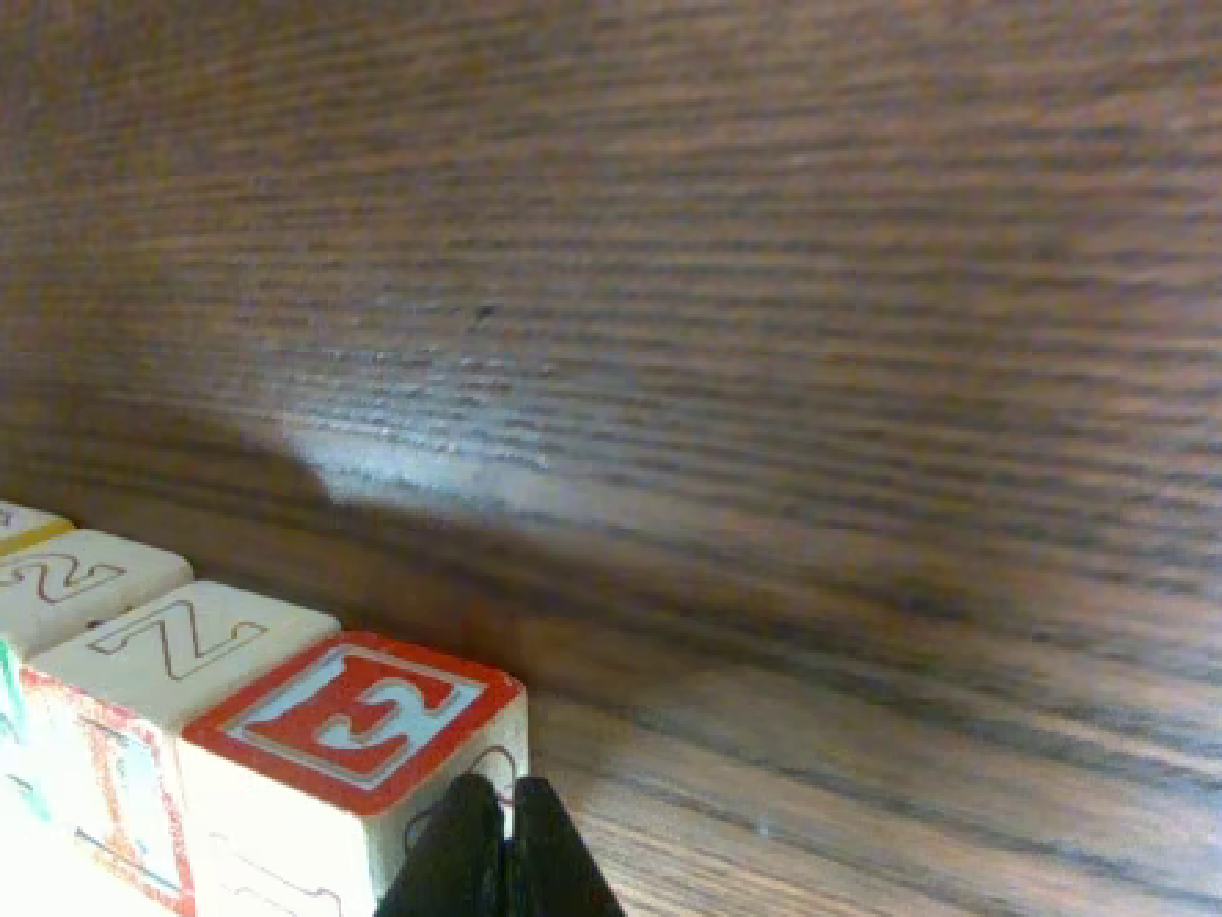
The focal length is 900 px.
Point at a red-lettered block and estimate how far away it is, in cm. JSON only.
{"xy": [323, 755], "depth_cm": 9.6}
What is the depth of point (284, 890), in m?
0.097
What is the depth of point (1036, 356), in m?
0.070
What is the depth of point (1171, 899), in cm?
7.7
